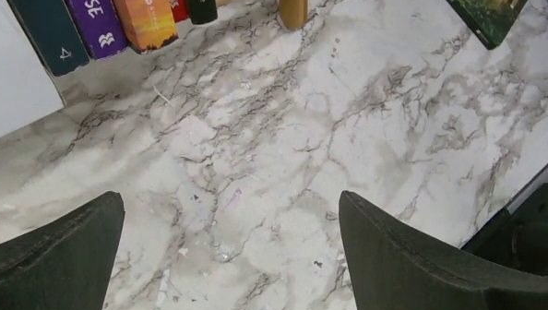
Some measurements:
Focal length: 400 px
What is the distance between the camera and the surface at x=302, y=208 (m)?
0.387
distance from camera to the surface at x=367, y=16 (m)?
0.450
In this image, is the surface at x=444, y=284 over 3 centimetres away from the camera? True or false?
True
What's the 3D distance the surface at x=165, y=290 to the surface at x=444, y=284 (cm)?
29.2
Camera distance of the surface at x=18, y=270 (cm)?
7.7
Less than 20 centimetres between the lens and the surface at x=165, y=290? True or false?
False
